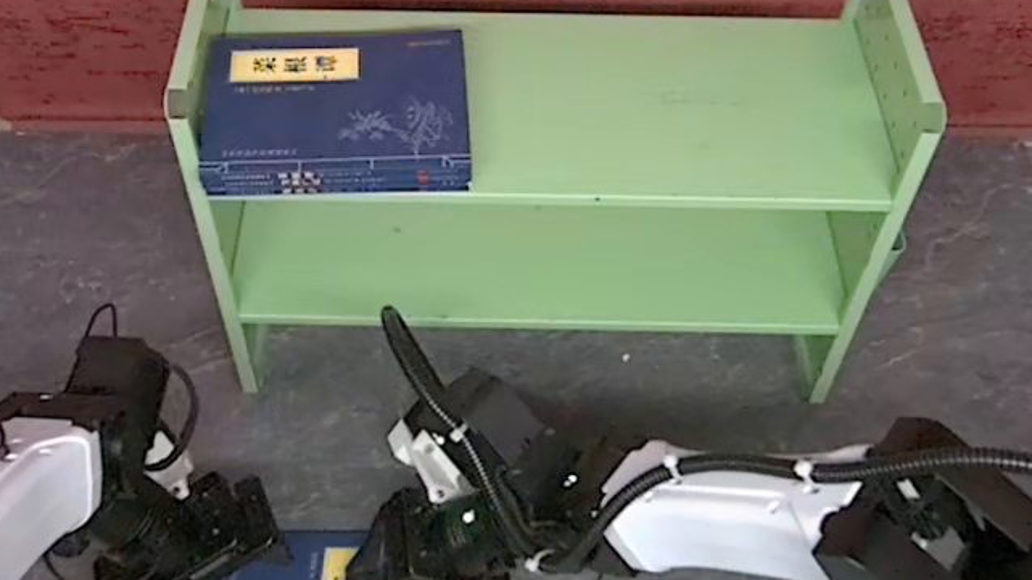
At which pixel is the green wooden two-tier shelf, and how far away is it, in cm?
(623, 174), 82.0 cm
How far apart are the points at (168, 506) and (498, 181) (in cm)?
31.4
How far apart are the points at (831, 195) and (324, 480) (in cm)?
47.1
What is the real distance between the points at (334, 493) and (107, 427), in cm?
33.5
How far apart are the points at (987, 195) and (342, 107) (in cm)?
72.1
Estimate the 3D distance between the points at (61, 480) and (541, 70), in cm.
47.4
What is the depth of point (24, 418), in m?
0.657
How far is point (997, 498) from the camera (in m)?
0.544
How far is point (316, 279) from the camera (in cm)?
94.6
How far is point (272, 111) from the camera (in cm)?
82.9
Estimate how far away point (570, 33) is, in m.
0.932
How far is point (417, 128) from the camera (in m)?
0.811
